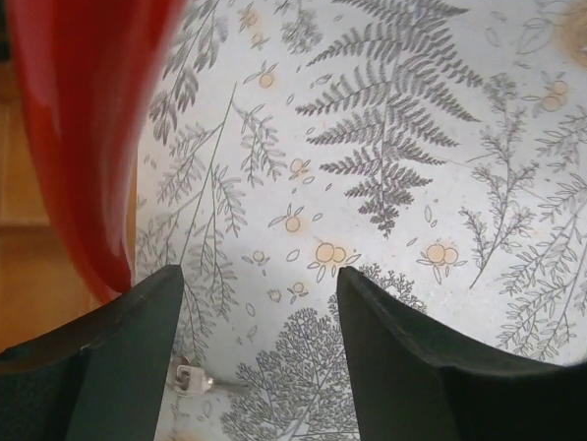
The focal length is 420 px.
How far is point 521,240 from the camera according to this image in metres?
0.234

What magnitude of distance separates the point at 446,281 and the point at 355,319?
130 mm

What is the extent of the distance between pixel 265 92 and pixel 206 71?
39 millimetres

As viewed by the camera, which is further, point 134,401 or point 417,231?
point 417,231

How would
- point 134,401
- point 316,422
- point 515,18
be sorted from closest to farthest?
1. point 134,401
2. point 316,422
3. point 515,18

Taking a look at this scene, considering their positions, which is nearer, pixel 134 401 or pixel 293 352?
pixel 134 401

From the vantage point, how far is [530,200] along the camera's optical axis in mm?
237

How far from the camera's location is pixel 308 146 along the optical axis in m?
0.246

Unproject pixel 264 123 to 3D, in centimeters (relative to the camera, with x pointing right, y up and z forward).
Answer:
(-1.8, 5.7, 24.9)

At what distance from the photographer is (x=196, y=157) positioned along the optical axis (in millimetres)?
249

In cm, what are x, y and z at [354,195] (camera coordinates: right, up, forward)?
(3.4, 1.4, 24.2)

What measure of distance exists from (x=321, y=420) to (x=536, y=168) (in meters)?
0.180

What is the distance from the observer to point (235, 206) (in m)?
0.244

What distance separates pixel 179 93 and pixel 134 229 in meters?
0.088

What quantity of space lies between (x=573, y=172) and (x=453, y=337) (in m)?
0.197

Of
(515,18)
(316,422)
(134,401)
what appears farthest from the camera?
(515,18)

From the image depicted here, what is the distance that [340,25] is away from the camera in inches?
10.01

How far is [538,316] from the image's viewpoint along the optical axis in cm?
22.9

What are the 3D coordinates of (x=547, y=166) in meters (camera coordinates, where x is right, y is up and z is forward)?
(0.138, 0.029, 0.238)

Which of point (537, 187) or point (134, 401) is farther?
point (537, 187)

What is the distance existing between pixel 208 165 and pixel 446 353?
7.76 inches

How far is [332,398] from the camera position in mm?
229

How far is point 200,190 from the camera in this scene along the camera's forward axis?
24.6 centimetres
